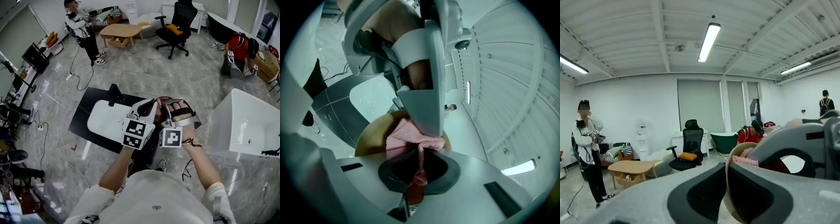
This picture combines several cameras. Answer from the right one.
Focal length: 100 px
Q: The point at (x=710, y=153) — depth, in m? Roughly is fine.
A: 3.12 m
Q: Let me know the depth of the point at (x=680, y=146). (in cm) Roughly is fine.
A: 274 cm
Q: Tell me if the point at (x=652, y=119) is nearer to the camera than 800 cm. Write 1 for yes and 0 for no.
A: 1
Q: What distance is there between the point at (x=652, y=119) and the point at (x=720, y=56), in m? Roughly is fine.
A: 2.79 m
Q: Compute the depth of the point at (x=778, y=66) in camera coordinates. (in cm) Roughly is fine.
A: 273 cm
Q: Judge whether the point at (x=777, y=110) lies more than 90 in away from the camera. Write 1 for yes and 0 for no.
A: 1
